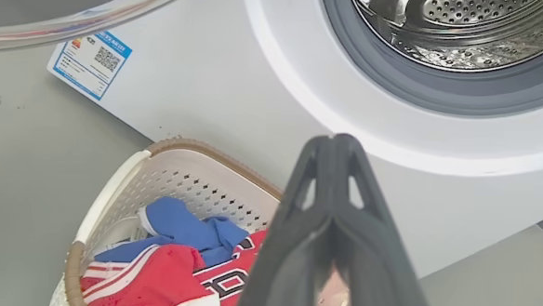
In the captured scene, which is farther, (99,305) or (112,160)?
(112,160)

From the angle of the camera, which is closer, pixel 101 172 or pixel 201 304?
pixel 201 304

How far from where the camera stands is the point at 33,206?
564 mm

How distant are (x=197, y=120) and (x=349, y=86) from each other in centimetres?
20.4

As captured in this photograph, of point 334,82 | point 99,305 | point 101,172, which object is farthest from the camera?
point 101,172

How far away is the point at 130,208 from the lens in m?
0.551

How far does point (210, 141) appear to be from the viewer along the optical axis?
628mm

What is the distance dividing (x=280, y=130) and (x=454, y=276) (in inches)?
22.88

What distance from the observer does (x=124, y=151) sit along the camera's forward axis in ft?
2.173

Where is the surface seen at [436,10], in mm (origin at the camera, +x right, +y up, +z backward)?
(310, 270, -814)

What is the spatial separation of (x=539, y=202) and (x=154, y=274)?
0.456 metres

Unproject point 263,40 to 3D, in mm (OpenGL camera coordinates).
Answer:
(-9, 125, -508)

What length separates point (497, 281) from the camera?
100.9cm

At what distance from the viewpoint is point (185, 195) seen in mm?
598

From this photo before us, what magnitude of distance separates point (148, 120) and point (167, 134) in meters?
0.031

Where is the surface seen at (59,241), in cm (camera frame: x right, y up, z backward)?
(-23.3, -9.8, -55.9)

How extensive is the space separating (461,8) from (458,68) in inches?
14.00

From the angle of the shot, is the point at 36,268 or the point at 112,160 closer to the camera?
the point at 36,268

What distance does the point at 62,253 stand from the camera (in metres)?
0.552

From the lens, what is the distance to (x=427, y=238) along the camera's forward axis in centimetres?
63.9

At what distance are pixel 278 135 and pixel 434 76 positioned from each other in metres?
0.208

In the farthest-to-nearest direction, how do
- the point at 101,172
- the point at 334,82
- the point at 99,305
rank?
the point at 101,172
the point at 334,82
the point at 99,305

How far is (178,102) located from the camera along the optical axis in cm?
60.0
